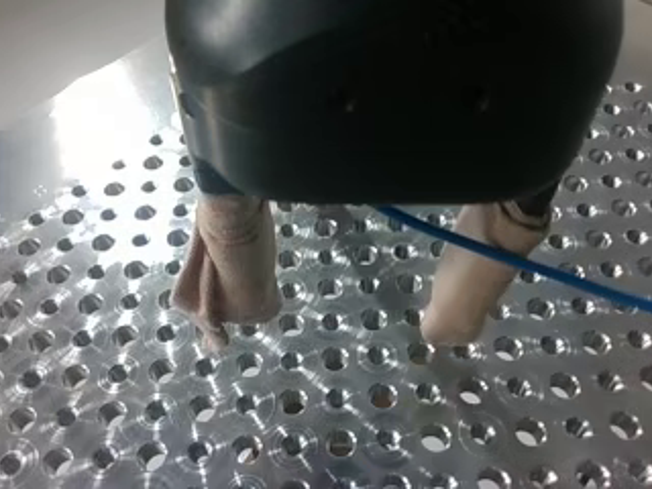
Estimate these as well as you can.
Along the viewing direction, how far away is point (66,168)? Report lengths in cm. Approx. 26.6 cm
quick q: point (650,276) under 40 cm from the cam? Yes
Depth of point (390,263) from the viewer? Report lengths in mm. Approx. 226 mm
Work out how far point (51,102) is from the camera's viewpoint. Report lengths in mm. Approx. 294 mm
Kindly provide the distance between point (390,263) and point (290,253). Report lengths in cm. Approx. 3.7 cm
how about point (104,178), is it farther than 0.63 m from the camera No
